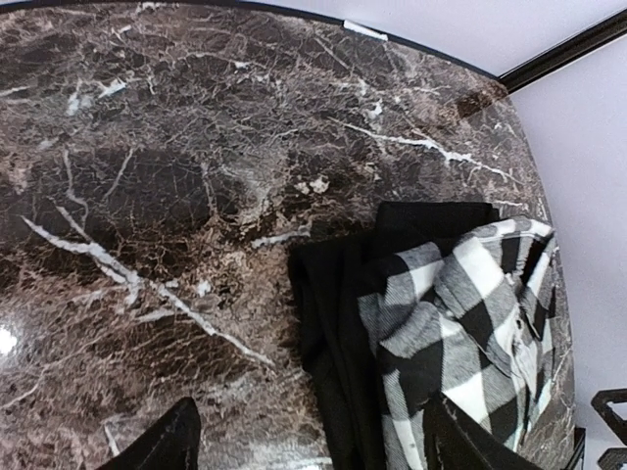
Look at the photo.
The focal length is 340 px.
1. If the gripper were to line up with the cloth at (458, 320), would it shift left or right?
right
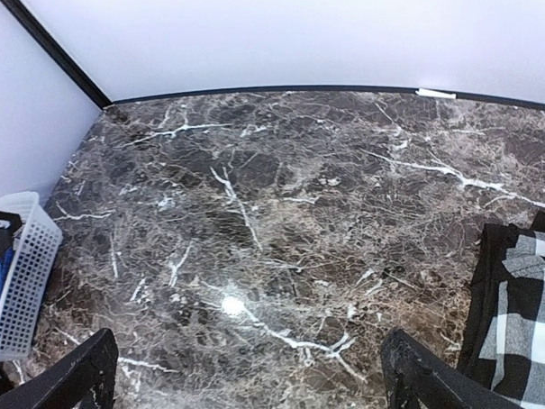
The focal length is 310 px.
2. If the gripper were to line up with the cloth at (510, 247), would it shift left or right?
right
